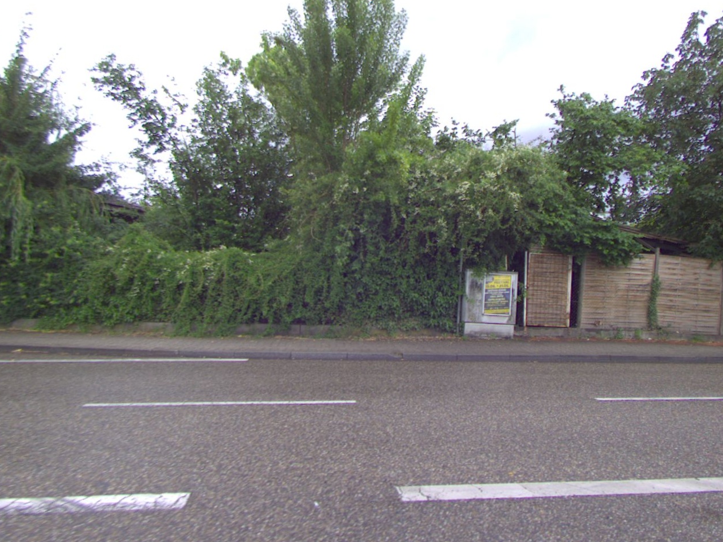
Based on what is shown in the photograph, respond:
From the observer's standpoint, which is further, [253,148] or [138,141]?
[138,141]

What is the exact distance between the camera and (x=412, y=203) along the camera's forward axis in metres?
12.0

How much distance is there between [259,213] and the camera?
53.3 feet

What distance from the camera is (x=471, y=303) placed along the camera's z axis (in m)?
12.3

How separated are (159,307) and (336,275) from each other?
4.04m

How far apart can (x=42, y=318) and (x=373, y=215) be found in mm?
7782

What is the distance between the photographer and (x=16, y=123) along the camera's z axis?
494 inches

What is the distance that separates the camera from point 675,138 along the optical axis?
16916 millimetres

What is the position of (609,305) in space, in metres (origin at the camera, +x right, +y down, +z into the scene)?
(5.77, 0.76, 13.38)

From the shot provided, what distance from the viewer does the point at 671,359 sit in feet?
36.0

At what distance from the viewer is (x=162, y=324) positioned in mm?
12440

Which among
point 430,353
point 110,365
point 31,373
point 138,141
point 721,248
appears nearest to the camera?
point 31,373

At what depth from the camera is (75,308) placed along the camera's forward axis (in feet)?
40.9

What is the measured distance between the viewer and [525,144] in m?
12.0

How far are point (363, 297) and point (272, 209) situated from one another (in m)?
5.62

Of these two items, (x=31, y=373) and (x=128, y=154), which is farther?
(x=128, y=154)

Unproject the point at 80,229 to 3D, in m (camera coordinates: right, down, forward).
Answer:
(-6.83, -0.97, 13.71)

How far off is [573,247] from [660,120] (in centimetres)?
467

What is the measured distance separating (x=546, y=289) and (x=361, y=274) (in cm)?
433

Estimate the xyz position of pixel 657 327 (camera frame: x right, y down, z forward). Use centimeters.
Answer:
(693, 126, 1346)

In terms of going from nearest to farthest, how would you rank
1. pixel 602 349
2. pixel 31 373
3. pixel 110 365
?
pixel 31 373
pixel 110 365
pixel 602 349

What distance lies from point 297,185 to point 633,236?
8.69 metres

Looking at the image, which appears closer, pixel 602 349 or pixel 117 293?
pixel 602 349
